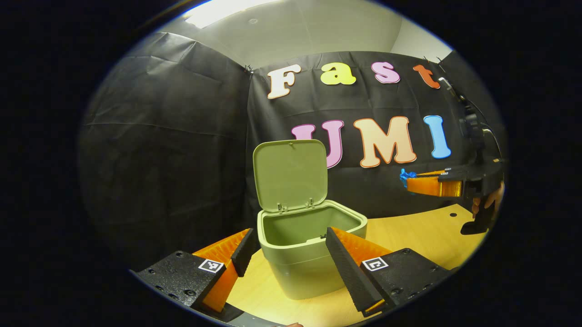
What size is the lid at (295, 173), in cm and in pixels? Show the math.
Physical span ~ 18.8 cm
Edge pixels: (254, 178), (326, 171)
Apparent span = sqrt((326 - 254)**2 + (178 - 171)**2) = 72 px
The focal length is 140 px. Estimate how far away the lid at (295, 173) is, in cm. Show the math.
Depth = focal length * physical span / apparent span = 140 * 18.8 / 72 = 36.6 cm
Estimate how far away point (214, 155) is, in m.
0.66
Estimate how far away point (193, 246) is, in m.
0.45
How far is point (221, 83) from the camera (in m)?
0.66
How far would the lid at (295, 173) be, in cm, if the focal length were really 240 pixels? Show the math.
Depth = focal length * physical span / apparent span = 240 * 18.8 / 72 = 62.7 cm
